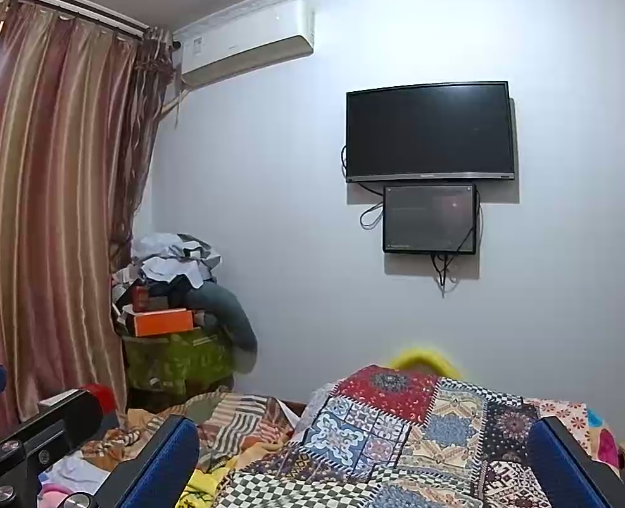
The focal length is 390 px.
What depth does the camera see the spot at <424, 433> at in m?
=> 0.8 meters.
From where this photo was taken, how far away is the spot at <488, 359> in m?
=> 1.5 meters.
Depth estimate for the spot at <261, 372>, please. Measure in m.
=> 2.0 meters.
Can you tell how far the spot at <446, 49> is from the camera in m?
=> 1.6 meters.
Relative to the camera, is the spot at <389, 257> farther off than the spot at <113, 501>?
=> Yes.
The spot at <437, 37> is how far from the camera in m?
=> 1.6 meters.
